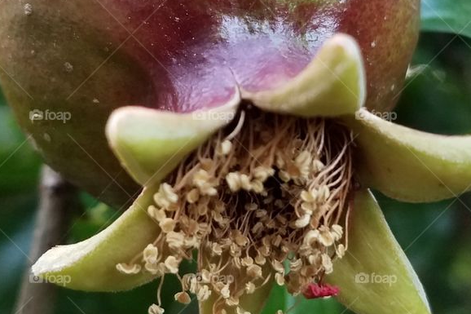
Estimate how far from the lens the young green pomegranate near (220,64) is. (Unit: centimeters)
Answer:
12.8 centimeters
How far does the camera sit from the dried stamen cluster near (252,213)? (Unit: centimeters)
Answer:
13.2 centimeters
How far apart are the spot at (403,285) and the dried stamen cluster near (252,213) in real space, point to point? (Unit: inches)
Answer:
0.7 inches
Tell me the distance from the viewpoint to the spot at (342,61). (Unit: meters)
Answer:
0.112 meters
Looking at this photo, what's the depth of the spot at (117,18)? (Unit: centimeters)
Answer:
12.7 centimeters
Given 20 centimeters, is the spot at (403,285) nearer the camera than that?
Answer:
yes
